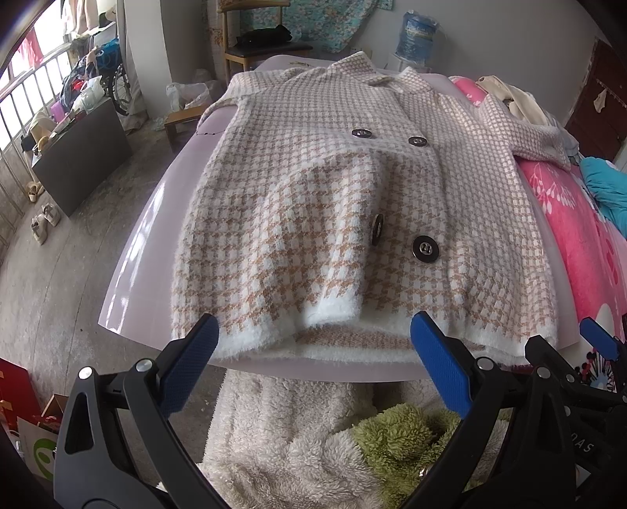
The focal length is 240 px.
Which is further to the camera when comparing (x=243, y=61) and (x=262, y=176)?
(x=243, y=61)

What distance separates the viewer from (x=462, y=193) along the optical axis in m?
0.269

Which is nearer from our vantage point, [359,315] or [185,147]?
[359,315]

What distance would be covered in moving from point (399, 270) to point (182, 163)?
0.983ft

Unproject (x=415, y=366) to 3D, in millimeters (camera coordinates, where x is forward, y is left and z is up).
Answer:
(181, -89, -103)

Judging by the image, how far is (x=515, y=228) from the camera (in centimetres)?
24.8

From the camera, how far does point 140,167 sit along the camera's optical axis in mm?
970

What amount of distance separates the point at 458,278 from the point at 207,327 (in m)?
0.213

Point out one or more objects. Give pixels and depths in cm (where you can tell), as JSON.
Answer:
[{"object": "pale lilac board", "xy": [141, 251], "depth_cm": 21.5}, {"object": "dark cabinet", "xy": [78, 153]}, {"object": "fuzzy beige-and-white houndstooth coat", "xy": [321, 219], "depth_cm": 21.1}, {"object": "chair", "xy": [279, 48], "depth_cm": 87.9}]

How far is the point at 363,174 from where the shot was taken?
0.719 ft

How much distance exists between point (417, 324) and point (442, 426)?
147 mm

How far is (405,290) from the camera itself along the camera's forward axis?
19.5cm

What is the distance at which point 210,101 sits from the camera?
1.165 meters

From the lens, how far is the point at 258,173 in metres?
0.248

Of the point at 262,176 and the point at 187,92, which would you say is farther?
the point at 187,92

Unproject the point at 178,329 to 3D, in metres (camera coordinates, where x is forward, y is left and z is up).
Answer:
(0.168, 0.113, -0.065)

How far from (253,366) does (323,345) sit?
6.0cm

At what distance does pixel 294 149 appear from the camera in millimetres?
269
